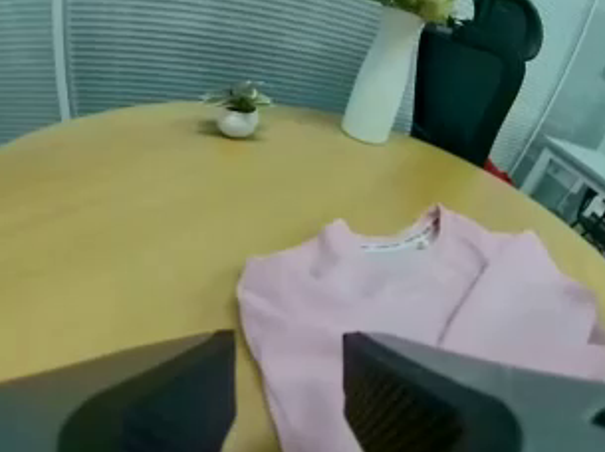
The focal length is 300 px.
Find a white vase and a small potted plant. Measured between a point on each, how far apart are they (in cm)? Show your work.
White vase: at (373, 104), depth ≈ 50.3 cm
Small potted plant: at (242, 100), depth ≈ 39.7 cm
Gap across the image ≈ 21.1 cm
Depth gap = 50.3 − 39.7 = 10.6 cm
Total distance = √(gap across the image² + depth gap²) = √(21.1² + 10.6²) = 23.6 cm
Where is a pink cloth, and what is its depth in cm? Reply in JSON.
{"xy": [457, 286], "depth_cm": 26.2}
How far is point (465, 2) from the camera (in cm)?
89.0
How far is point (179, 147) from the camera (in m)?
0.369
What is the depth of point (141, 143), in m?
0.356
